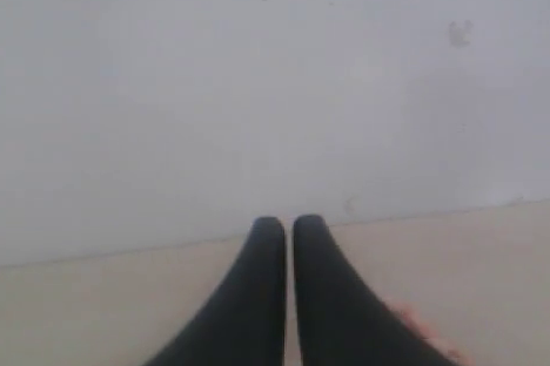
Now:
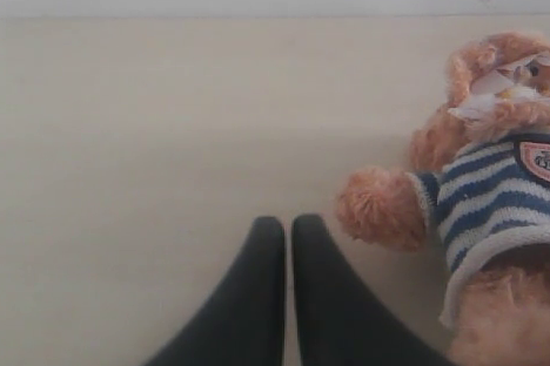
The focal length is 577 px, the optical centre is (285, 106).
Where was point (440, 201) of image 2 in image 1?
out of view
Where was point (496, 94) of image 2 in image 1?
hidden
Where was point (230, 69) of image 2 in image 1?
[115, 323]
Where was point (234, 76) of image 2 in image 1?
[119, 332]
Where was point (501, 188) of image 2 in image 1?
out of view
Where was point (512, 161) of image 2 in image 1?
out of view
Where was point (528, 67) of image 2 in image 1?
hidden
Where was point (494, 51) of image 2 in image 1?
hidden
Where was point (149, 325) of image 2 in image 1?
out of view
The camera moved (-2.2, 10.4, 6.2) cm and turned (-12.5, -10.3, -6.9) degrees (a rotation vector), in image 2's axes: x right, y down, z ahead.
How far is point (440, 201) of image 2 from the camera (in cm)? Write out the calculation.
Same point in image 1: out of view, so can't triangulate
Depth by eye ≈ 31.1 cm
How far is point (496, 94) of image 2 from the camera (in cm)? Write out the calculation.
Same point in image 1: hidden, so can't triangulate
Depth by eye ≈ 35.7 cm
